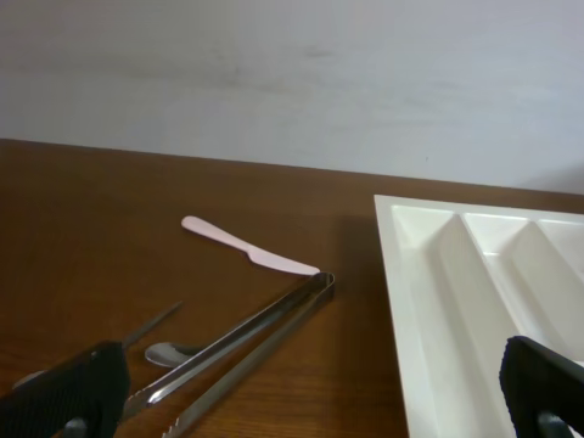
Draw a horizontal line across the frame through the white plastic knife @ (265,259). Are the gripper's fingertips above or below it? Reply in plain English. In the frame, the gripper's fingertips are below the white plastic knife @ (265,259).
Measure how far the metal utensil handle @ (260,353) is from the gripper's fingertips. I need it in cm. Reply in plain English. The metal utensil handle @ (260,353) is located 22.1 cm from the end effector's fingertips.
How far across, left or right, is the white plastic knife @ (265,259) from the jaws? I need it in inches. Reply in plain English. The lateral move that lines the hand up with the white plastic knife @ (265,259) is 2.1 in left.
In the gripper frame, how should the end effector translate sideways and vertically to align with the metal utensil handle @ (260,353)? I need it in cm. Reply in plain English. The alignment correction needed for the metal utensil handle @ (260,353) in the gripper's own frame is 4.3 cm left and 15.2 cm down.
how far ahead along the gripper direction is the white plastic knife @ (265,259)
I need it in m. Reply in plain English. The along-axis distance from the fingertips to the white plastic knife @ (265,259) works out to 0.277 m.
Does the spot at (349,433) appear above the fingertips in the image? No.
